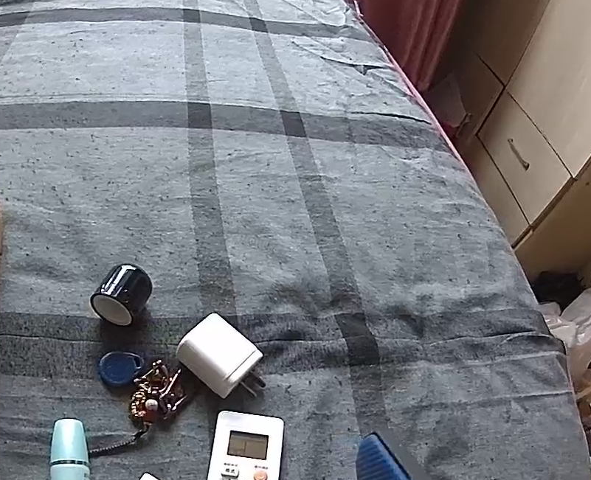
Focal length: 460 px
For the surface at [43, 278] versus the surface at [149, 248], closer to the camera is the surface at [43, 278].
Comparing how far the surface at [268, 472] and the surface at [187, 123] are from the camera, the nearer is the surface at [268, 472].
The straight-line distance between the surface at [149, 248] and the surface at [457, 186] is 384 millimetres.
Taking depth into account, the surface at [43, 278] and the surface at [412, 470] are 332 millimetres apart.
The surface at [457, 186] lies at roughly 553 millimetres from the camera.
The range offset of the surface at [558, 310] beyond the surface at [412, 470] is 1125 millimetres.
